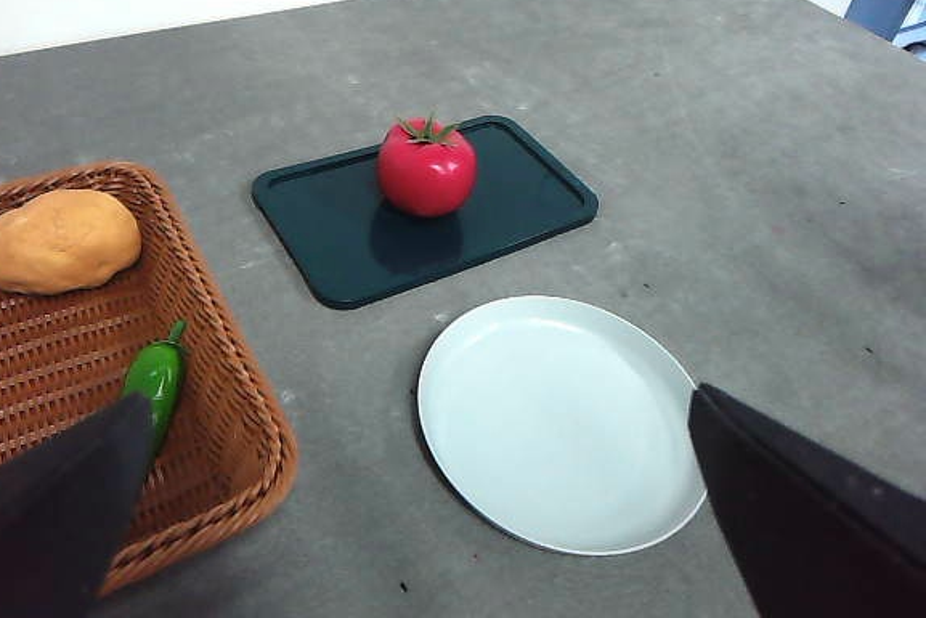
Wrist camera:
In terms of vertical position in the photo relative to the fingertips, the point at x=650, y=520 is further down.
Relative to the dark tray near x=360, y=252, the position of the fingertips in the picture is lower.
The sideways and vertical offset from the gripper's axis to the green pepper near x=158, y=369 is 15 centimetres to the left and 15 centimetres down.
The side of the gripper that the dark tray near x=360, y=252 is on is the left.
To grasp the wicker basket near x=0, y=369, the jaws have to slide left.
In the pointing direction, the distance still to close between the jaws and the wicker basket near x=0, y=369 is 28 centimetres.
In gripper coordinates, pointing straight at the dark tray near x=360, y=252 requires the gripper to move down.
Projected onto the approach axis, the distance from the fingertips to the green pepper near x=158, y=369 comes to 26 centimetres.
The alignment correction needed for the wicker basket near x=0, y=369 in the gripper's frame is 26 centimetres to the left and 16 centimetres down.
